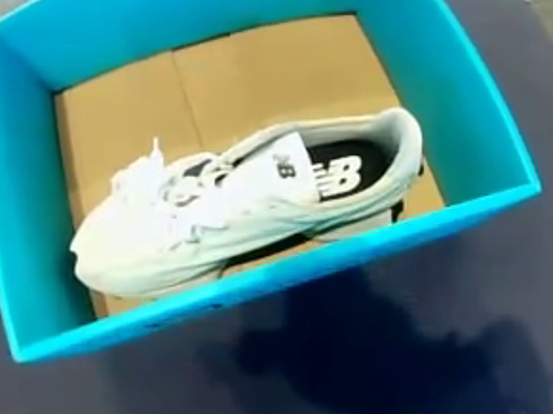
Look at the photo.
How far does the camera sit from the point at (375, 54)? Answer in cm. Leave out the unit.
=> 42.1
camera to the point at (217, 192) distance pls
Answer in cm. Leave out the unit.
=> 27.2
Which one is farther, camera-wise: the point at (44, 302) or the point at (382, 56)?
=> point at (382, 56)
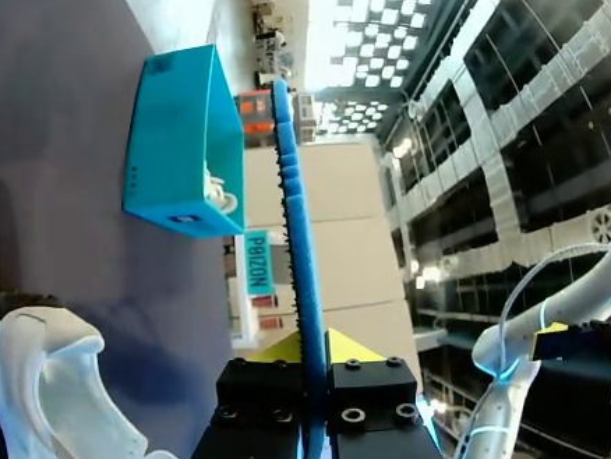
How far does the camera sit from the point at (416, 244)? Answer in cm. Leave out the unit.
=> 839.5
camera to the point at (370, 265) distance pls
Answer in cm. Leave out the unit.
=> 241.8
Which one is farther, camera-wise: the point at (156, 17) or the point at (544, 388)?
=> point at (544, 388)
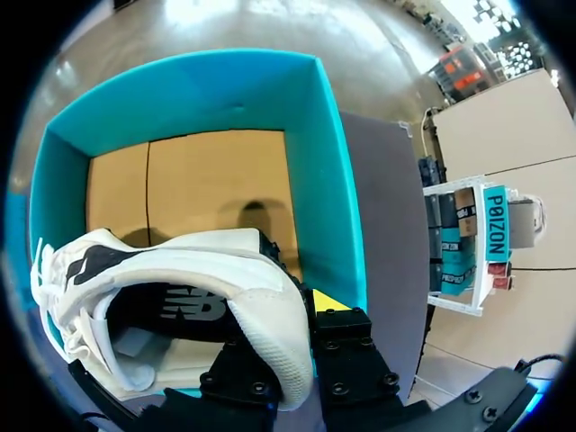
How far does the camera sit from the point at (234, 166)? Answer in cm. Leave out the unit.
=> 24.1
camera to the point at (282, 85) distance pls
Answer in cm. Leave out the unit.
=> 17.2
Which one is farther, camera-wise: the point at (271, 145) or the point at (171, 206)?
=> point at (271, 145)
